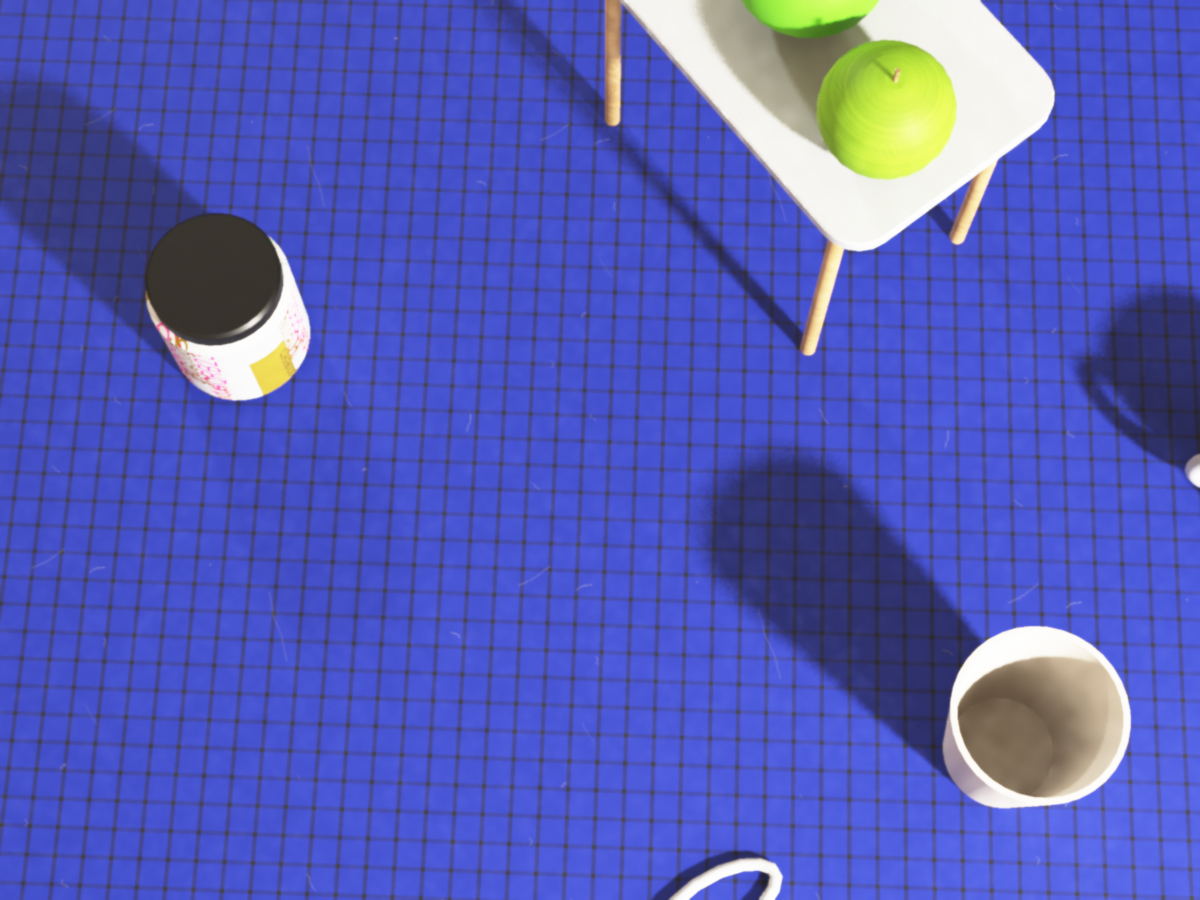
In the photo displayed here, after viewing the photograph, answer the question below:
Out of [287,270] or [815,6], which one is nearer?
[815,6]

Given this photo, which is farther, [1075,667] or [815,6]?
[1075,667]

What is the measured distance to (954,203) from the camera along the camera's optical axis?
1.290 m

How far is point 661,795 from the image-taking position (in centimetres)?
118.4

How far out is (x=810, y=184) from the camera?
1072 mm

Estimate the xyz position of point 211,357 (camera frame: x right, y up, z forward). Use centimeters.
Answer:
(-21.6, 5.1, 117.6)

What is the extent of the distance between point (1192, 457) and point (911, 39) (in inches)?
12.65

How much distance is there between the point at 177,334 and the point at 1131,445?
55.5cm

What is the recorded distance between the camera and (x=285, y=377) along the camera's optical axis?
124.4 centimetres

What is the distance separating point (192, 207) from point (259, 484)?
183 millimetres

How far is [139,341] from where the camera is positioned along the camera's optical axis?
1264mm

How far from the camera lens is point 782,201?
1290mm

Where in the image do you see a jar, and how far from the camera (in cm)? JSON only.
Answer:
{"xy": [227, 306], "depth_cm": 116.1}

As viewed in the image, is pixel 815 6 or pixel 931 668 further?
pixel 931 668

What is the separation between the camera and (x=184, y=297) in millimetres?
1163

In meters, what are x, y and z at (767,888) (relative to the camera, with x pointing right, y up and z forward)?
(0.092, -0.241, 1.163)

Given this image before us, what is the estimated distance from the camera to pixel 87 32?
132.5 cm

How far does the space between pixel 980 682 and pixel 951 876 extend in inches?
4.37
